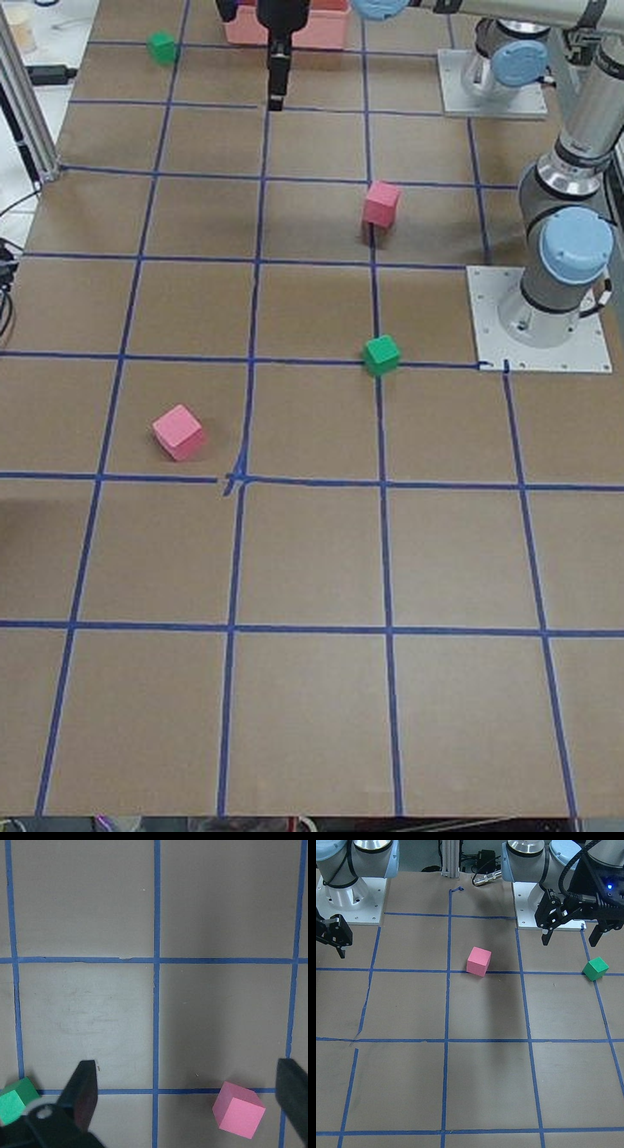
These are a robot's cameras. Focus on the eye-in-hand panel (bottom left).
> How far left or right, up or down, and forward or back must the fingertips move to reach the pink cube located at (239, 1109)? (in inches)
4.1 in right, then 8.4 in down, then 11.5 in forward
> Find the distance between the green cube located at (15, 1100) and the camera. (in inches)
19.2 in
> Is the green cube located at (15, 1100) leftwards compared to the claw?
Yes
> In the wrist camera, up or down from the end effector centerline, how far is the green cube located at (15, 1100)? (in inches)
7.9 in down
